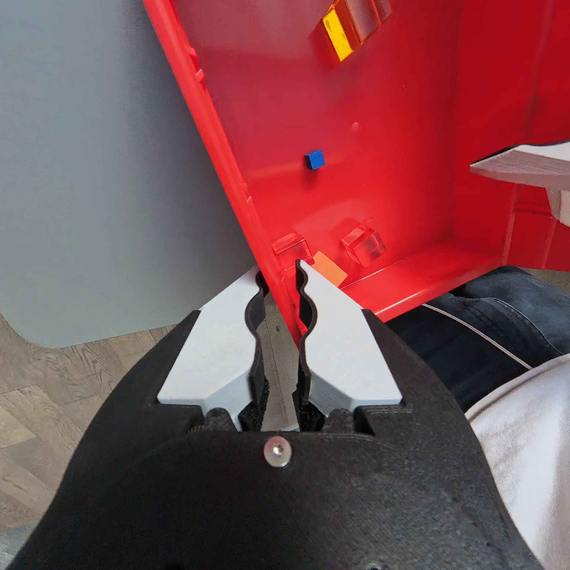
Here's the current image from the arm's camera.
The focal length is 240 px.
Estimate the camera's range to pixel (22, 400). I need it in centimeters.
roughly 101.6 cm
